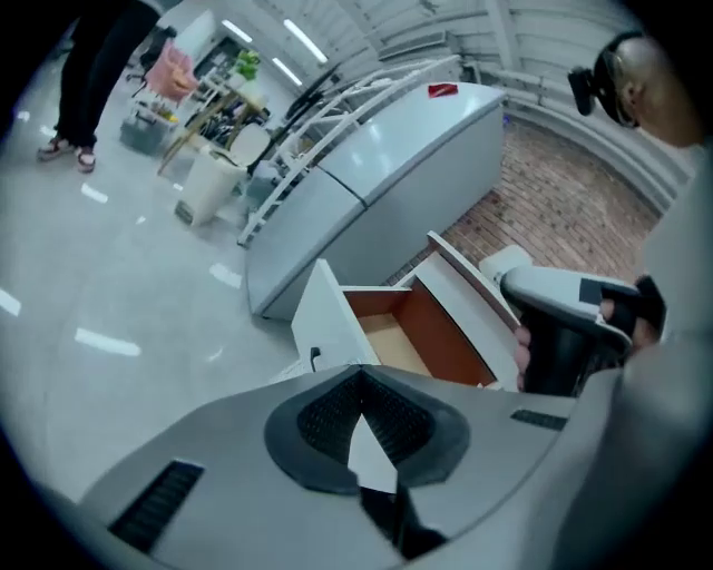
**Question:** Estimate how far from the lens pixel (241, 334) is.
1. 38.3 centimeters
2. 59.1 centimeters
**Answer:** 2

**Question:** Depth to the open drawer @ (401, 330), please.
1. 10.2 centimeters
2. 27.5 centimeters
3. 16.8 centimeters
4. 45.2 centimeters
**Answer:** 4

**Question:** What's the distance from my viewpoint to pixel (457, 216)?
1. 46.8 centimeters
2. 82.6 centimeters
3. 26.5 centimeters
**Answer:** 2

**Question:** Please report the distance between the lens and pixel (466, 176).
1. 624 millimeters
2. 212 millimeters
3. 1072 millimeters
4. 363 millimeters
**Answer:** 1

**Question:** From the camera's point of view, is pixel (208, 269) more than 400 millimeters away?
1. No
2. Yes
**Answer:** 2

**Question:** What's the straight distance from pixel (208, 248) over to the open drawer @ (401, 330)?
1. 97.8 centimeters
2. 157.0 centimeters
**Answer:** 1

